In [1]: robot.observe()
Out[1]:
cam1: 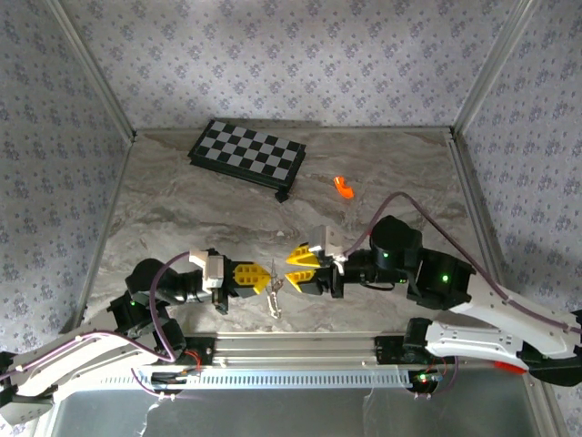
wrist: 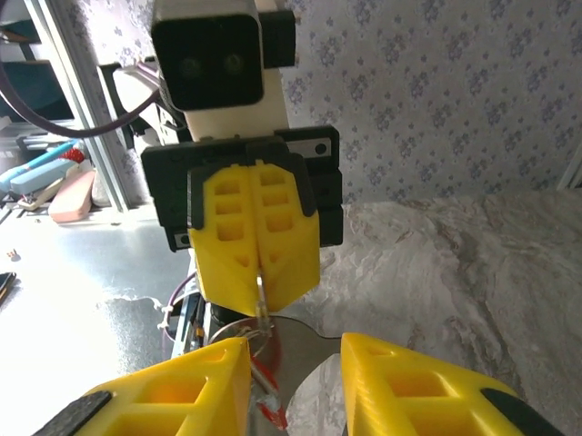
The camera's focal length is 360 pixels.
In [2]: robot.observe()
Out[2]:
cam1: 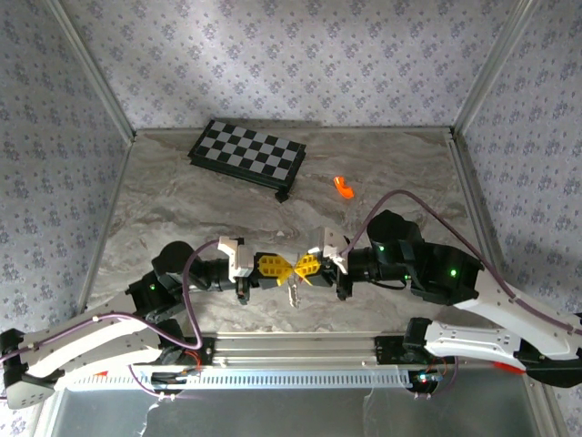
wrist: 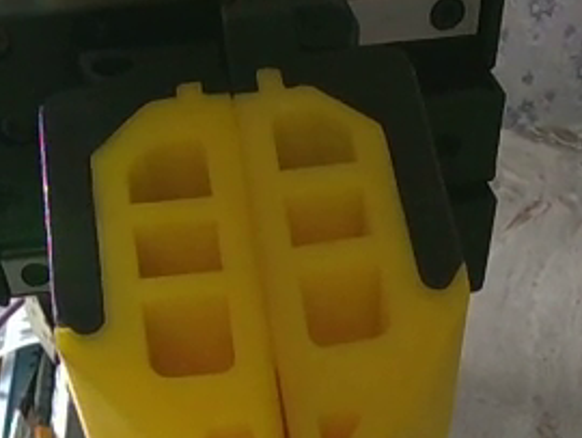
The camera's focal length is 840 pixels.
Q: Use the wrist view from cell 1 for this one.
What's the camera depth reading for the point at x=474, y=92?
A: 682 mm, roughly.
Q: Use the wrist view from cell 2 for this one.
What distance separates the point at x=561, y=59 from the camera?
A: Maybe 781 mm.
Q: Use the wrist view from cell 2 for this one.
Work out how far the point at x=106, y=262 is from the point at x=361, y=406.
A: About 36 mm.
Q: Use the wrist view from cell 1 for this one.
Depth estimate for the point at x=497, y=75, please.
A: 668 mm or so.
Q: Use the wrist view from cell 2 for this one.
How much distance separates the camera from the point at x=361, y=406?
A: 95 mm from the camera.
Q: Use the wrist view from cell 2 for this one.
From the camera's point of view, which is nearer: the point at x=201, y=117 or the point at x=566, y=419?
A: It looks like the point at x=201, y=117 is nearer.
